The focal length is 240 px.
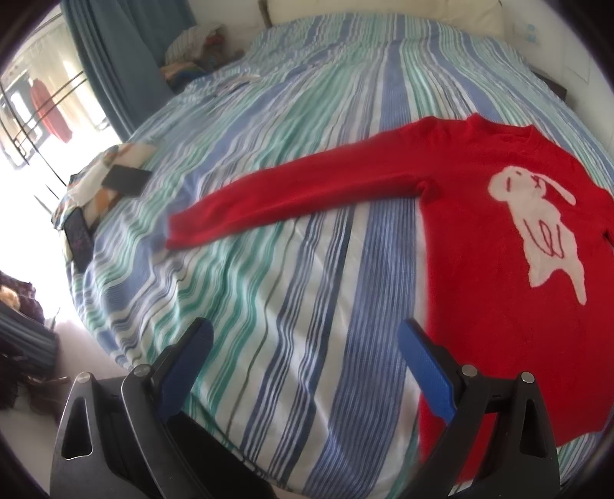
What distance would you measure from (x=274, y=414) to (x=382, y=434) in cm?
8.0

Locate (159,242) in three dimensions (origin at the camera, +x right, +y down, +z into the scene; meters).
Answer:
(-0.194, -0.016, 0.279)

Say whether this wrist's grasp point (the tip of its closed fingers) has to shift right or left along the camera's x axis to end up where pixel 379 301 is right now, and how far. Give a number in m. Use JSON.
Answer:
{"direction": "right", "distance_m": 0.063}

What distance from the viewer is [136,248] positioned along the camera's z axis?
0.937 ft

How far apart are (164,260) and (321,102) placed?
1.301 ft

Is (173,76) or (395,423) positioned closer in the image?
(395,423)

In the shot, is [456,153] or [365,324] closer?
[365,324]

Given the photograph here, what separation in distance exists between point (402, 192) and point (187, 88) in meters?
1.171

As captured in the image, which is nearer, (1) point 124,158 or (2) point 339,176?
(2) point 339,176

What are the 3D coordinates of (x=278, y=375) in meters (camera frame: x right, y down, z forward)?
(-0.018, 0.092, 0.163)

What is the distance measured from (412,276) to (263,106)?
0.473 metres

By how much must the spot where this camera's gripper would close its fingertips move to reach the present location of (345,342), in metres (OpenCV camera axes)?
(0.033, 0.033, 0.040)

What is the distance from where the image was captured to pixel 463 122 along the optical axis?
0.274 metres

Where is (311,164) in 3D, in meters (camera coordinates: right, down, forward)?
(0.011, -0.114, 0.283)

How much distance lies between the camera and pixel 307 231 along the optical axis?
23.4 centimetres

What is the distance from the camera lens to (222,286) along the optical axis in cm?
22.4

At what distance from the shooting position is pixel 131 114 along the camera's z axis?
3.578 feet

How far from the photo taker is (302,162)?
0.288 meters

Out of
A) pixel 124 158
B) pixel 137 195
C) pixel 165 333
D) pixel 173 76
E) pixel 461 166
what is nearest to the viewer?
pixel 165 333

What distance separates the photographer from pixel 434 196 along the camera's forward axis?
8.53 inches

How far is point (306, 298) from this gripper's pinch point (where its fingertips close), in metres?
0.068

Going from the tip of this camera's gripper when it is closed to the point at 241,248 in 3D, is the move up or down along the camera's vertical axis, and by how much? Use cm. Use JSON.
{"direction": "up", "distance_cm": 4.1}

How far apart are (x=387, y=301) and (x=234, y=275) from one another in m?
0.144

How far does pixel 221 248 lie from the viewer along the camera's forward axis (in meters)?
0.250

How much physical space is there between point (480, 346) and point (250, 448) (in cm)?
19.4

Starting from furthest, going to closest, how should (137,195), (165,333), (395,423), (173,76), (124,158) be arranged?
(173,76), (124,158), (137,195), (165,333), (395,423)

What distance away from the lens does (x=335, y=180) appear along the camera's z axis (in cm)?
25.9
